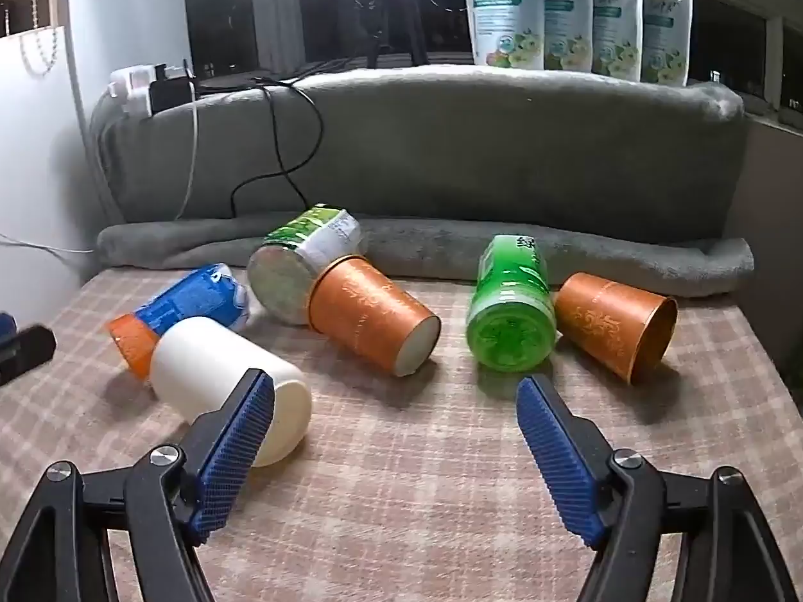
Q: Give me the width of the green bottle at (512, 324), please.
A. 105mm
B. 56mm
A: B.
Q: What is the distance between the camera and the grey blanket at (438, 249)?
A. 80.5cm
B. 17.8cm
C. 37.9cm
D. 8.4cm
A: C.
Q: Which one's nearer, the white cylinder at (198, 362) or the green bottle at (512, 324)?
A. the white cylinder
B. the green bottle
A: A.
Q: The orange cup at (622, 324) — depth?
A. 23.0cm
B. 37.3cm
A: A.
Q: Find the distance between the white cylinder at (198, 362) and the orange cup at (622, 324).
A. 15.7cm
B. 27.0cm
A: B.
